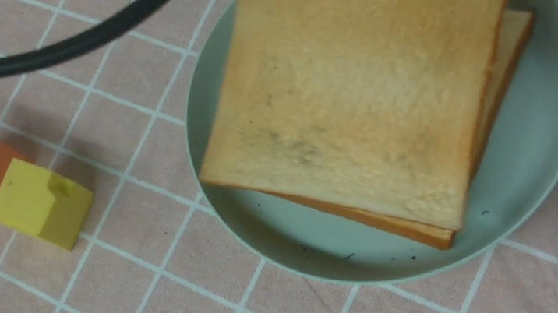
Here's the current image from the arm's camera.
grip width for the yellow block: 1.9 inches
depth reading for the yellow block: 14.5 inches
